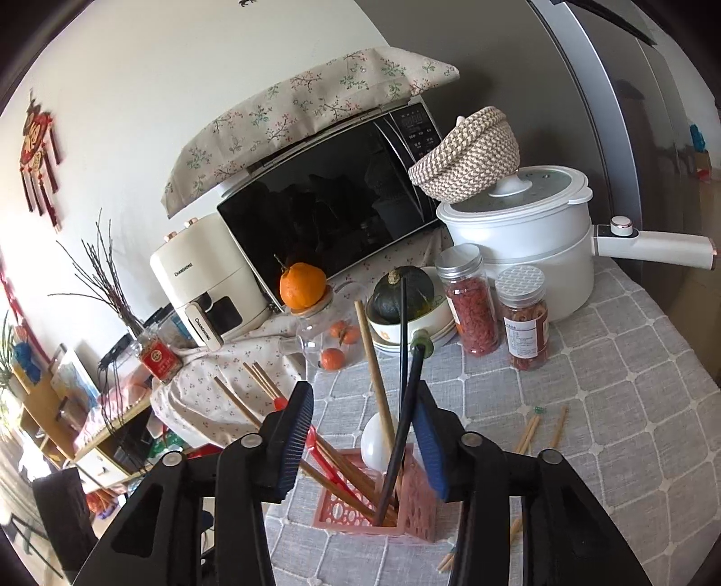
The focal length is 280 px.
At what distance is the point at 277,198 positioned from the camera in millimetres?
451

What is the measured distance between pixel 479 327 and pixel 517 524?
24.0cm

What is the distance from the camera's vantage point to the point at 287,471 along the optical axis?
0.074m

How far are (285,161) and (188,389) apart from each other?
0.569 meters

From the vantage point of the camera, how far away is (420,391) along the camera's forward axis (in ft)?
0.344

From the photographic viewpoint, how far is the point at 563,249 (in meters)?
0.258

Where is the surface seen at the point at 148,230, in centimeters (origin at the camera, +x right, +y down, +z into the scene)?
(-69.5, -28.1, 67.2)

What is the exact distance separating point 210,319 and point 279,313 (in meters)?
0.165

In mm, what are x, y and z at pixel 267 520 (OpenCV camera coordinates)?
(-128, 276, 286)

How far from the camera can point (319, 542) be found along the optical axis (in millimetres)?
238

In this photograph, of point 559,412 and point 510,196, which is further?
point 510,196

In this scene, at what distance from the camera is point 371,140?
43.9 centimetres

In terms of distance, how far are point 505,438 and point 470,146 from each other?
0.335m

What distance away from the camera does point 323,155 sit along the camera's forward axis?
0.436m

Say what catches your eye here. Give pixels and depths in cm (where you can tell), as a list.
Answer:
- green squash (422,292): 40.6 cm
- black chopstick (405,433)
- white electric pot (523,244): 27.0 cm
- holder (383,510)

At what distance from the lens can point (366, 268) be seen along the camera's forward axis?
0.580 metres

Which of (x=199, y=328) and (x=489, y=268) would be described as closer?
(x=489, y=268)

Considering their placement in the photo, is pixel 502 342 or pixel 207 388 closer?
pixel 502 342
